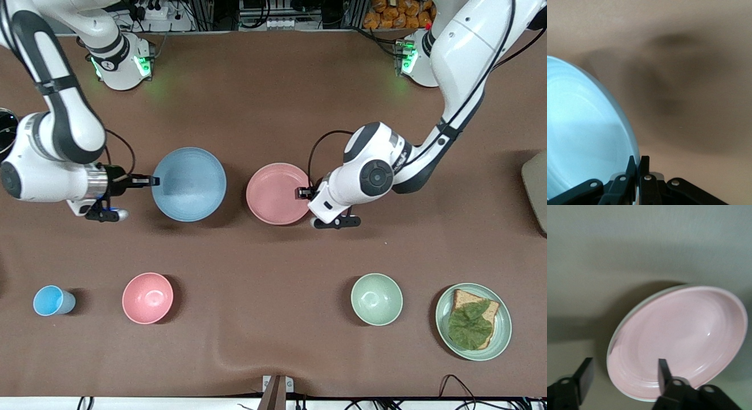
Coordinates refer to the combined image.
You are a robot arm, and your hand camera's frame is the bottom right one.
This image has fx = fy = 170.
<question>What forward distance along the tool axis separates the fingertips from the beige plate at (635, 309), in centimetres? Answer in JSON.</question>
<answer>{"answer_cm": 2.6}</answer>
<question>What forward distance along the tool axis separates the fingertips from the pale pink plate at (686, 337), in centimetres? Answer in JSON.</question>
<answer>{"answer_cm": 7.3}</answer>
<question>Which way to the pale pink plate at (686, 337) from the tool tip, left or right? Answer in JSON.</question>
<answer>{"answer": "right"}</answer>
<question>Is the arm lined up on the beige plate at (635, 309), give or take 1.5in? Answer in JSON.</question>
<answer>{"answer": false}</answer>
